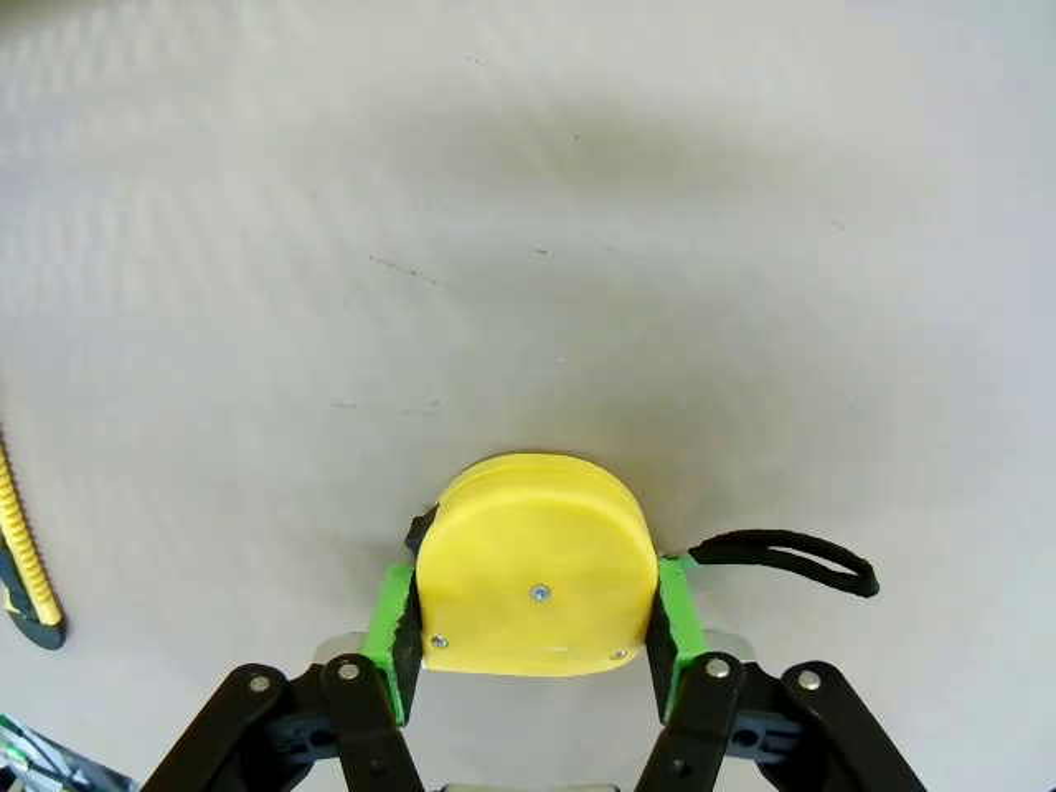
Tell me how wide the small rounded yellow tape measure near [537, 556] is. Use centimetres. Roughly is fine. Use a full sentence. A gripper closing on the small rounded yellow tape measure near [537, 556] needs an opening of about 5 cm.
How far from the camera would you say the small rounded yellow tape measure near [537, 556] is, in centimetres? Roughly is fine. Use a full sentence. The camera sees the small rounded yellow tape measure near [537, 556] at a depth of 12 cm.
